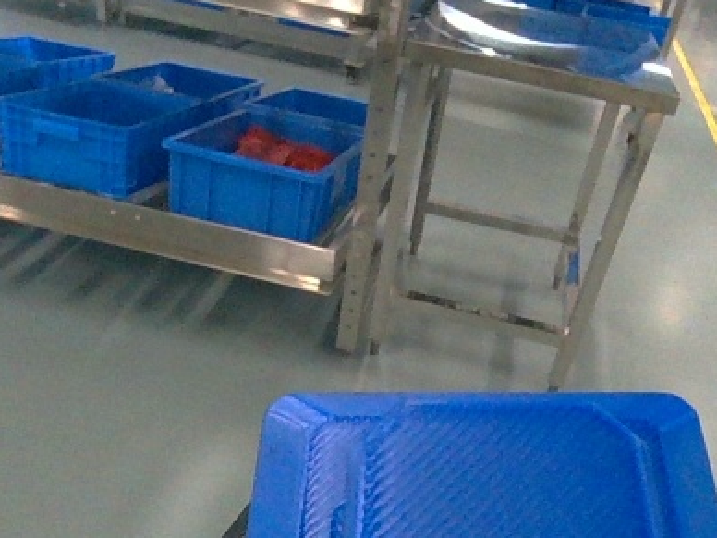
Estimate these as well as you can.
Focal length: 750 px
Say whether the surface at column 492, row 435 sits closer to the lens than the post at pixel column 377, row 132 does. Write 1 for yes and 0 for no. 1
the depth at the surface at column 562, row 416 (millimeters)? about 70 millimeters
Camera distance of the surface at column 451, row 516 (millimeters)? about 65 millimeters
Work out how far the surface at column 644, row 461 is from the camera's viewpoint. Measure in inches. about 2.7 inches
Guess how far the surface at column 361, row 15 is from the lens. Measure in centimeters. about 137.7 centimeters
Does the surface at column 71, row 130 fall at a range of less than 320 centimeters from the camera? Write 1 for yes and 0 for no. 1
